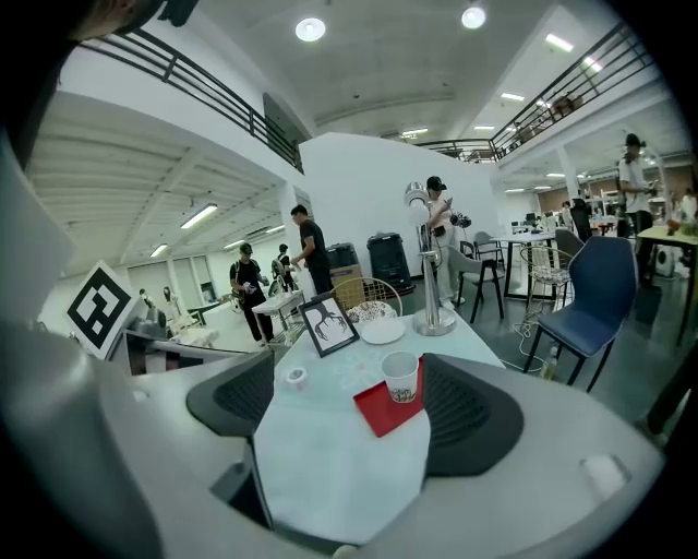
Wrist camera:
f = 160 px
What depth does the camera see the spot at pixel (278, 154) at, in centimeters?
268.4 cm
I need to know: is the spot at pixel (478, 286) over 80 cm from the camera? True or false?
True
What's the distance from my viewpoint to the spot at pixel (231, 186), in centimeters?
240.2 cm
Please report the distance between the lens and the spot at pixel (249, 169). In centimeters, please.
190.4 cm
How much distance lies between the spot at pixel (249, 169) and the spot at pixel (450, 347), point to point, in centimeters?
281.9 cm
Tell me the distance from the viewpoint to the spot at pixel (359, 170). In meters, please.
2.922 m
